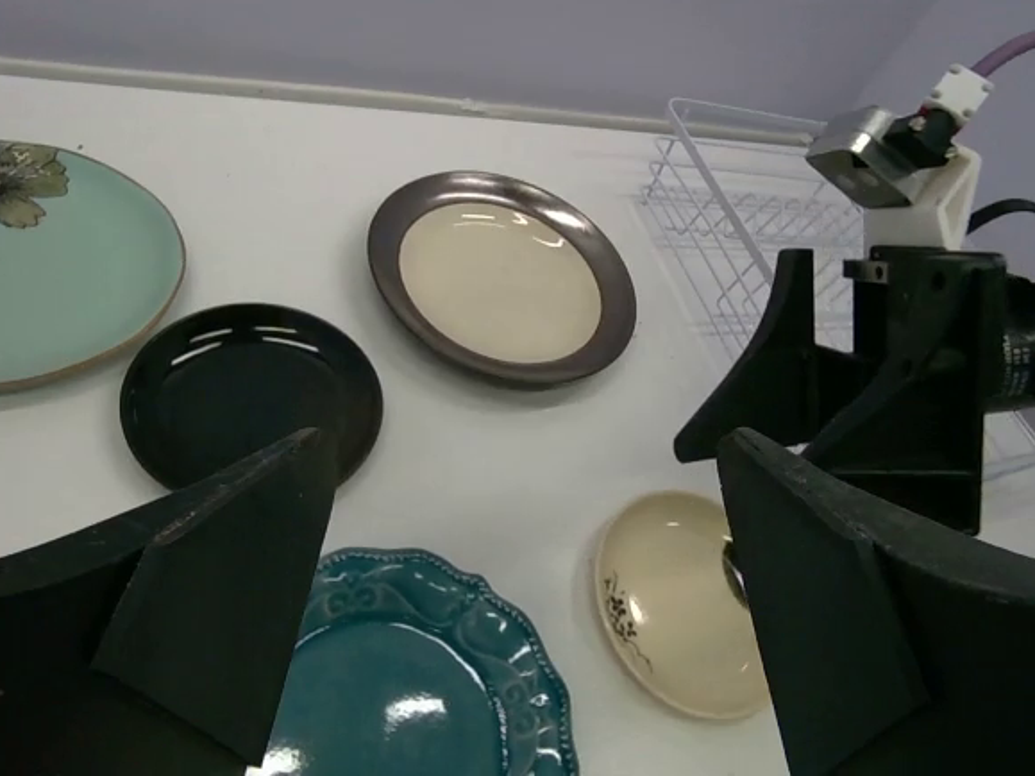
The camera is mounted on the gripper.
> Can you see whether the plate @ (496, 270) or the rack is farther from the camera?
The rack
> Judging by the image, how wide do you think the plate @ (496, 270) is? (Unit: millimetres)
About 222 millimetres
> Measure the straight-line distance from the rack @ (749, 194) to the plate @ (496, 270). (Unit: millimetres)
About 385 millimetres
